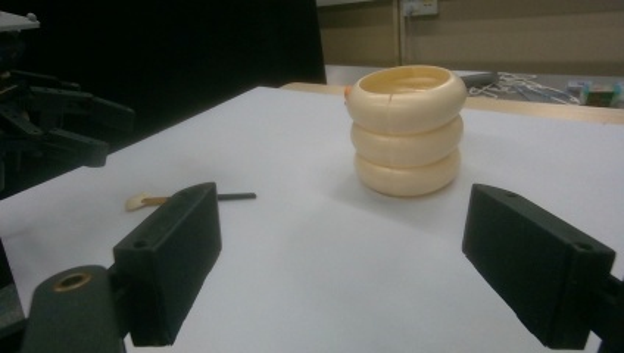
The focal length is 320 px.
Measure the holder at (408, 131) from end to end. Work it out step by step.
True size ≈ 13.1 cm
Opposite edges: (405, 66), (405, 196)
Apparent size = 196 - 66 = 130 px
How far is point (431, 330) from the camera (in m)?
0.19
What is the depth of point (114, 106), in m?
0.32
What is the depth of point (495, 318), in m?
0.19
